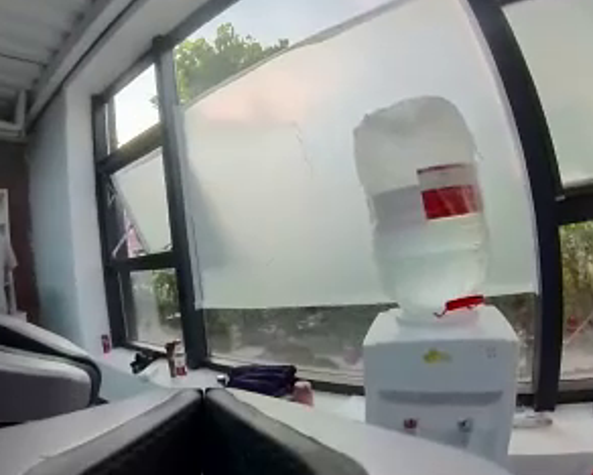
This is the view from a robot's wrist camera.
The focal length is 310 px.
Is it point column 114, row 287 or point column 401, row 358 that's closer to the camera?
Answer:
point column 401, row 358
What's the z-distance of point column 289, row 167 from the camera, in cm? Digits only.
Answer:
150
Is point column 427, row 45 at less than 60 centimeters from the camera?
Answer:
No
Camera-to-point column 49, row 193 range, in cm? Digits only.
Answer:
213
